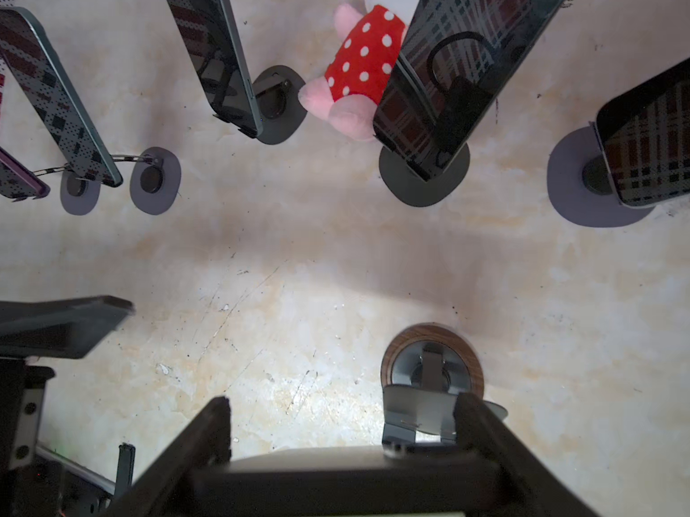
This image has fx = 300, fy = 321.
> Estimate depth: the surface at (391,99). (Unit: centimetres) A rough figure will do. Format: JSON
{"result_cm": 22}
> The surface at (1,112) or the surface at (82,329): which one is nearer the camera? Format: JSON
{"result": "surface at (82,329)"}
> What's the depth to the surface at (2,361)? (Unit: centimetres) A rough figure will do. Format: JSON
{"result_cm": 16}
> How far are the surface at (647,399) and the surface at (622,129) from each other? (Unit: centimetres) A rough figure will do. Format: JSON
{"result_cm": 20}
